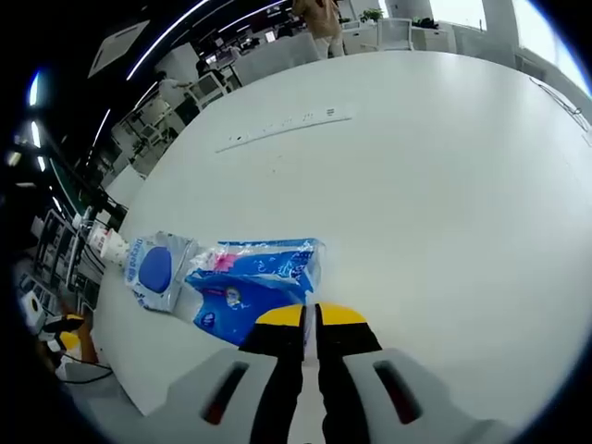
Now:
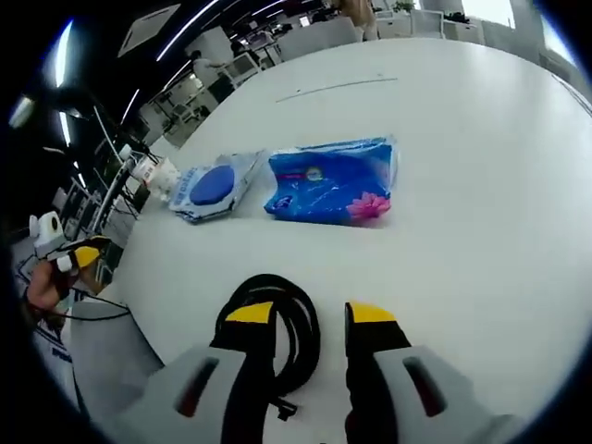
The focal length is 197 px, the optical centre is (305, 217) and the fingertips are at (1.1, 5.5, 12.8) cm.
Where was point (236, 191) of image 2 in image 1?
[172, 286]
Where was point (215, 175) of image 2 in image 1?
[156, 257]
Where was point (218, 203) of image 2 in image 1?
[161, 294]
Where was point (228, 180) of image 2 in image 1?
[166, 269]
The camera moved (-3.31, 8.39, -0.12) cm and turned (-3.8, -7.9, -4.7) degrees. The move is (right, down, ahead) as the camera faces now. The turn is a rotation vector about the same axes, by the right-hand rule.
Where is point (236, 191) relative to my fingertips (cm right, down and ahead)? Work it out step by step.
Same point in image 1: (172, 286)
Lens distortion: too large to triangulate
Depth by eye ≈ 25.2 cm
Right of the camera ≈ -9.3 cm
Down from the camera ≈ -3.5 cm
From the fingertips = (right, down, depth) - fingertips = (-9.3, -3.5, 25.2) - (1.1, 5.5, 12.8) = (-10.4, -9.0, 12.4) cm
Between the fingers? no
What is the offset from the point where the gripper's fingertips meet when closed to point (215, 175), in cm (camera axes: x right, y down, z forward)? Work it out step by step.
Same point in image 1: (156, 257)
Lens distortion: too large to triangulate
Depth by eye ≈ 30.0 cm
Right of the camera ≈ -14.9 cm
Down from the camera ≈ -7.0 cm
From the fingertips = (right, down, depth) - fingertips = (-14.9, -7.0, 30.0) - (1.1, 5.5, 12.8) = (-16.0, -12.5, 17.2) cm
Between the fingers? no
